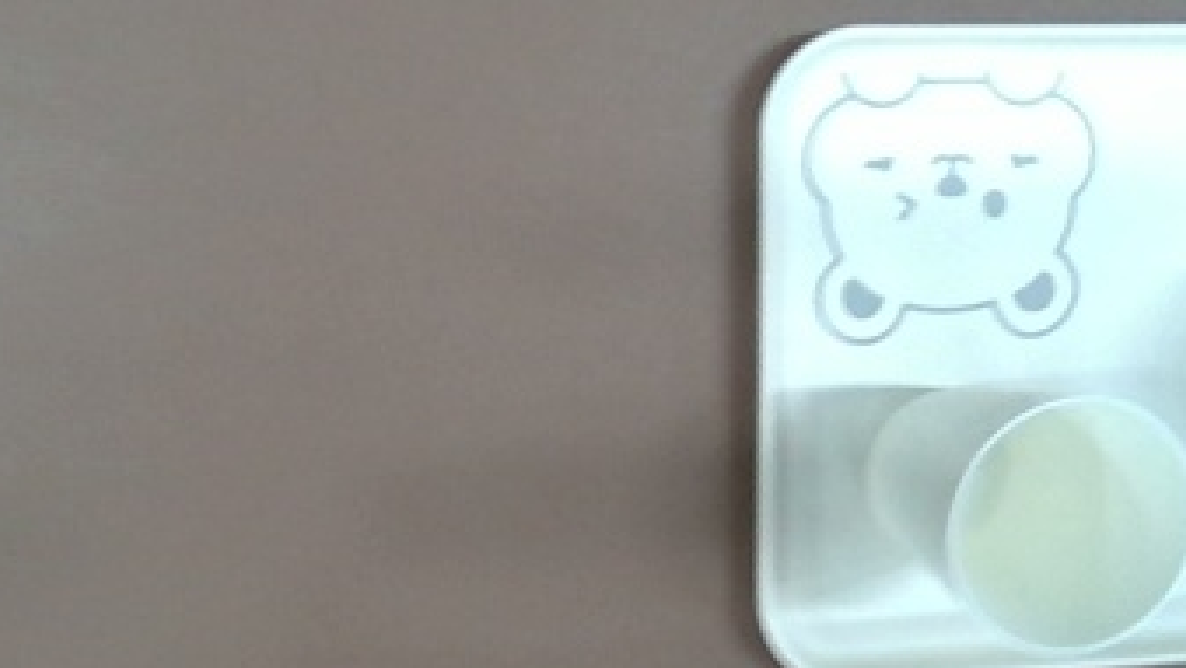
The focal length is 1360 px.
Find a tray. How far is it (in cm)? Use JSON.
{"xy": [1114, 208], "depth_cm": 46.3}
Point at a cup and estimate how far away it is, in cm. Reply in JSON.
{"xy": [1051, 505], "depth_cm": 43.0}
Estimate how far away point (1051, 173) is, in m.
0.458
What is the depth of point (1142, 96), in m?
0.458
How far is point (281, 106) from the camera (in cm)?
42.6
